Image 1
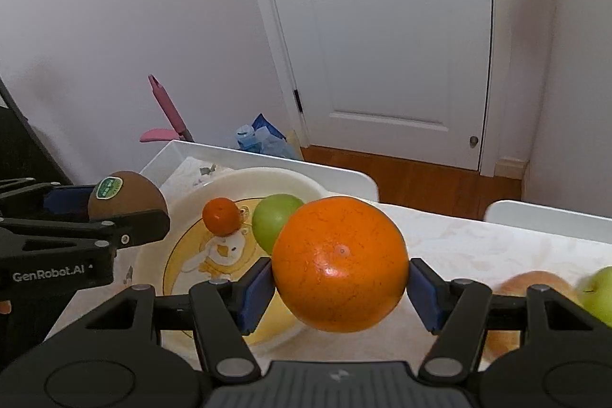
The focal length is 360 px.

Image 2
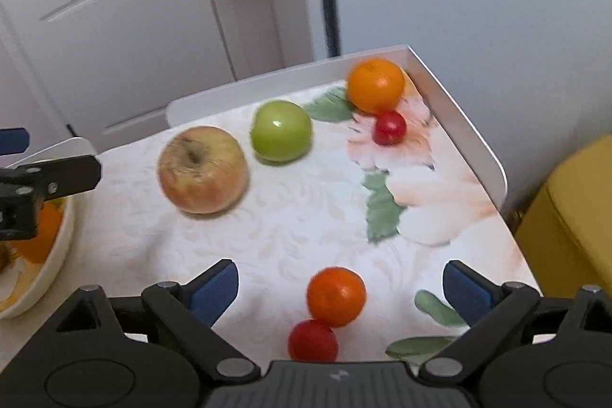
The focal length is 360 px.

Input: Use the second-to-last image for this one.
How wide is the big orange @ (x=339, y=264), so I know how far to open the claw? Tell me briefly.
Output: 50mm
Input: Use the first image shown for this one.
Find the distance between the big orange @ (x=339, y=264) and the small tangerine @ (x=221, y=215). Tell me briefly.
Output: Just about 229mm.
